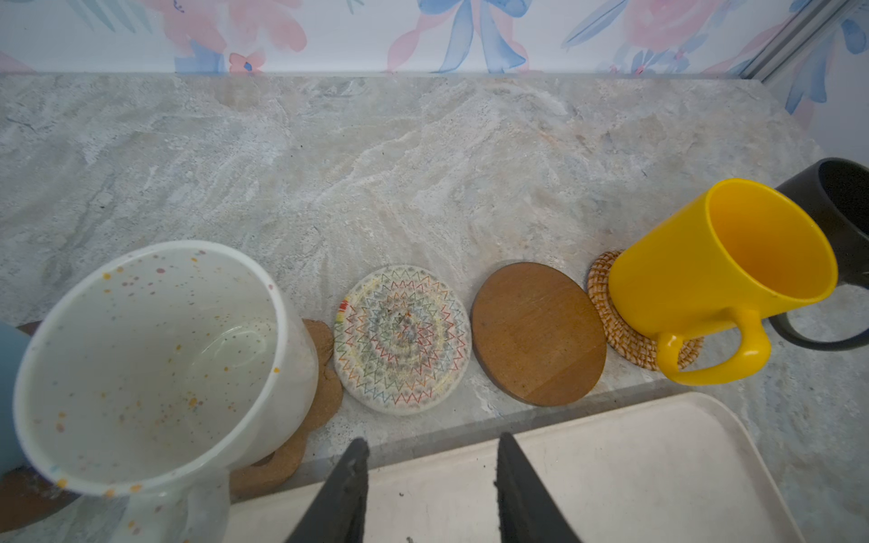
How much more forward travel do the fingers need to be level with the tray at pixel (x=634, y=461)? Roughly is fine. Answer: around 8 cm
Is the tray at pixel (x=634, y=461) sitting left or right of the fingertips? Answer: right
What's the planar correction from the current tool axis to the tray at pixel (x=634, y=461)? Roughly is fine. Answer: right: 15 cm, then down: 12 cm
